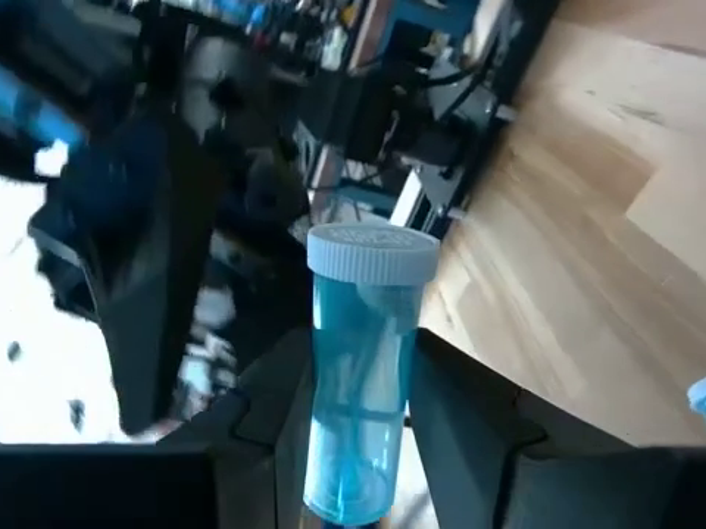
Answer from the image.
Tell me which of pixel column 496, row 393 and pixel column 578, row 72 sits nearer to the lens.
pixel column 496, row 393
Tell me which of the pale blue bottle @ column 362, row 373 and pixel column 40, row 470 sits nearer to the lens.
pixel column 40, row 470
Tell me which of pixel column 565, row 105 and pixel column 493, row 40 sits nearer to the lens.
pixel column 565, row 105
Tell me which of pixel column 611, row 184 and pixel column 461, row 379 sits nearer to the lens.
pixel column 461, row 379
Tell me how far it is between pixel column 611, row 184 and the pale blue bottle @ column 362, row 373.
27.6 centimeters
What's the straight distance from pixel column 493, row 40 over to pixel column 461, row 379?
44.9 centimeters
